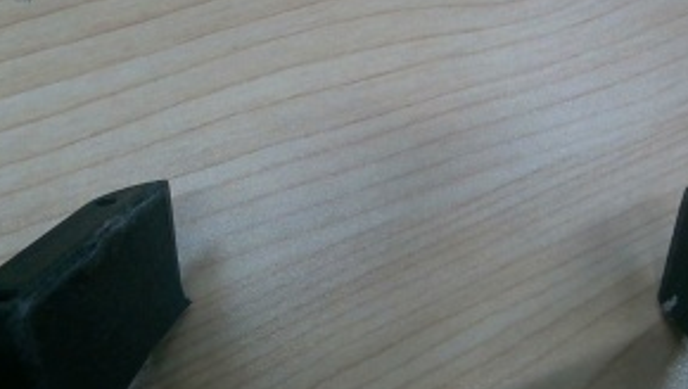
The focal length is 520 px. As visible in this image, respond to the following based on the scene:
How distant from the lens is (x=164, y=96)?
119mm

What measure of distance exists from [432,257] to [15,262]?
6.7 cm

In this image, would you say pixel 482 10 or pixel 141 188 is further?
pixel 482 10

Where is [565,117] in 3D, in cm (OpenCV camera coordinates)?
(4.9, -1.7, 11.1)

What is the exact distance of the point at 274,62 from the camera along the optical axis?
12.1 centimetres

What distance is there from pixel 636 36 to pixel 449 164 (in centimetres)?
5.9

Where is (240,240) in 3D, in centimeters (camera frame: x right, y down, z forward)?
(-2.0, 0.9, 10.4)

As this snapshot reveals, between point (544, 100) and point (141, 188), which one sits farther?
point (544, 100)

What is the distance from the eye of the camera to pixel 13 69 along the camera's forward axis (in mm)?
124

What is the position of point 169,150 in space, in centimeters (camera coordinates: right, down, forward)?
(-3.7, -0.9, 11.3)

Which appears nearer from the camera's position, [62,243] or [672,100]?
[62,243]

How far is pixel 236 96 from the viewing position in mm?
118

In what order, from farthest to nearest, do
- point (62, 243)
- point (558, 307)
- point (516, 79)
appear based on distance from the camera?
point (516, 79) → point (558, 307) → point (62, 243)

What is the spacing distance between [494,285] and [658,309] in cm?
3.1

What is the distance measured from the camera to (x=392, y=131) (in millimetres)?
112

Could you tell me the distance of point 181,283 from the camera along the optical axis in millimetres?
98

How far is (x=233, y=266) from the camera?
10.2 centimetres

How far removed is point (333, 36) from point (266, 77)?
19 millimetres

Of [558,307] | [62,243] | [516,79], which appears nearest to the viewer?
[62,243]

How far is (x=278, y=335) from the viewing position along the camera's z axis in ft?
0.314

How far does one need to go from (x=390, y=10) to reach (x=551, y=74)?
42 mm

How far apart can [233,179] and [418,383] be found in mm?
55

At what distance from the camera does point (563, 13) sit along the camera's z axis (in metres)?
0.123
